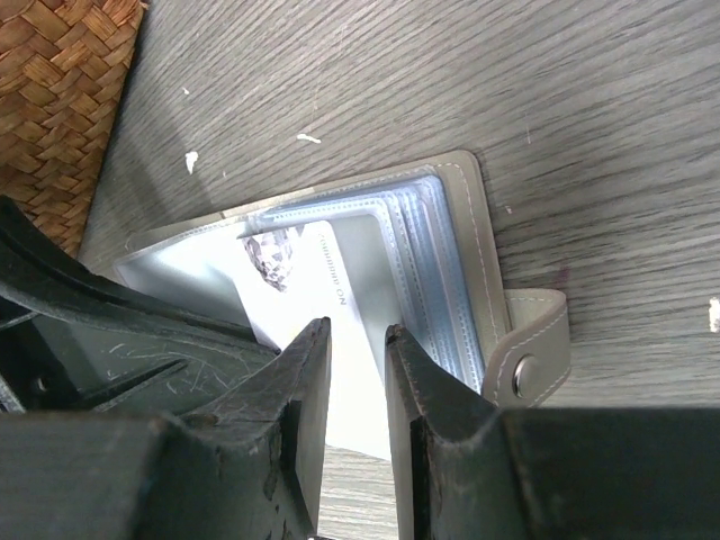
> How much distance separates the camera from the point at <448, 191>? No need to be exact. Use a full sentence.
The distance between the lens and the point at <448, 191> is 132 mm.
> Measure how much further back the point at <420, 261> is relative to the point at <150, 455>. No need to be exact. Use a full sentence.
Along the optical axis, the point at <420, 261> is offset behind the point at <150, 455> by 104 mm.
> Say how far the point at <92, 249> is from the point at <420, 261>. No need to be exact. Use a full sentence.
As the crow flies, the point at <92, 249> to the point at <420, 261> is 219 mm.
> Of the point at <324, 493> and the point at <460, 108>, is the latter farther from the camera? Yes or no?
No
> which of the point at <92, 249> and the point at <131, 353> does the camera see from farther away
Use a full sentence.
Out of the point at <92, 249> and the point at <131, 353>, the one further from the camera is the point at <92, 249>.
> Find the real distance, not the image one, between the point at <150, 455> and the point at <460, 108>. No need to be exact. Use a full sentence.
The estimated distance from the point at <460, 108> to the point at <150, 455> is 117 mm.
